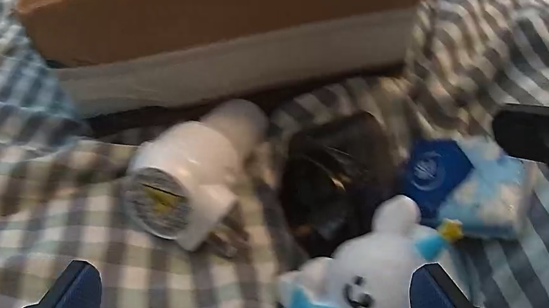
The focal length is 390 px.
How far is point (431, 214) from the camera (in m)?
0.177
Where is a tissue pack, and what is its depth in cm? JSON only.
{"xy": [480, 192], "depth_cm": 16.0}
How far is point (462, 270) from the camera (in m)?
0.168
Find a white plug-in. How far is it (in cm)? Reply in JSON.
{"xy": [188, 176], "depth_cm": 15.2}
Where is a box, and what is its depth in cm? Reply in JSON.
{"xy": [226, 2], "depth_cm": 17.5}
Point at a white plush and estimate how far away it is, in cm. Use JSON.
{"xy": [365, 300], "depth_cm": 12.5}
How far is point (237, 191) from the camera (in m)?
0.191
